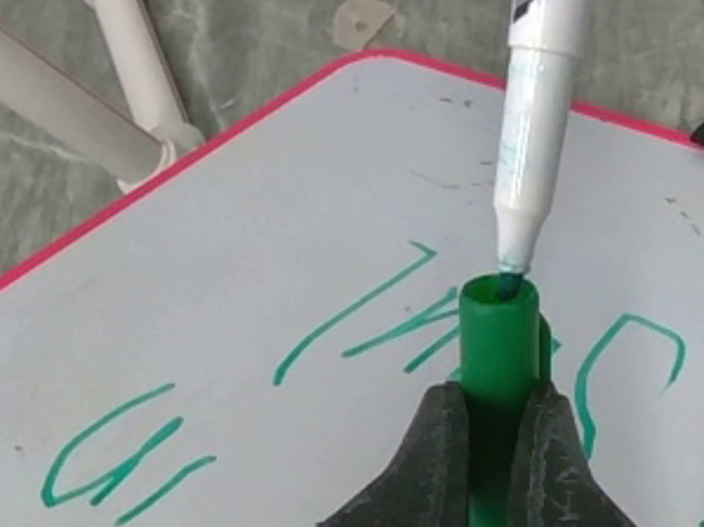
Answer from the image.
Need to know how much deeper the point at (50,144) is than the point at (441,55).
a. 5 in
b. 2 in
a.
Compare the depth of the point at (563,290) and the point at (575,19). Which is farther?
a. the point at (563,290)
b. the point at (575,19)
a.
From where this photo was taken, how far away is the point at (330,27)?
a. 21 in
b. 12 in
a.
Checking: how far is the point at (575,19) from the point at (50,144)?
a. 39 in
b. 73 in
c. 21 in
d. 137 in
c.
Next: the point at (88,509) or the point at (420,241), which is closer to the camera?
a. the point at (420,241)
b. the point at (88,509)
b.
